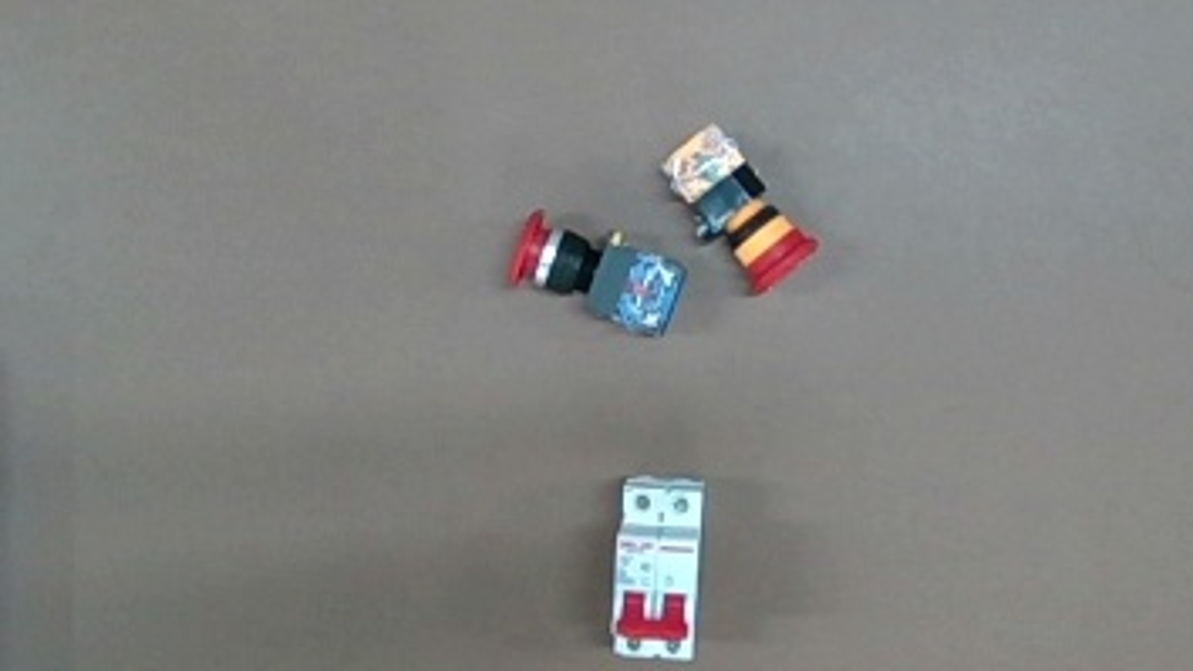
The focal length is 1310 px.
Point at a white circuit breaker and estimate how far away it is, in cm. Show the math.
Position in the image: (662, 510)
Opposite edges: (651, 659), (663, 480)
Apparent span = sqrt((663 - 651)**2 + (659 - 480)**2) = 179 px
Actual span ~ 7.7 cm
Distance from the camera = focal length * actual span / apparent span = 1310 * 7.7 / 179 = 56.4 cm
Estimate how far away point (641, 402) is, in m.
0.628
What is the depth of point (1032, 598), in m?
0.632
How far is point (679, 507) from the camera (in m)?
0.588
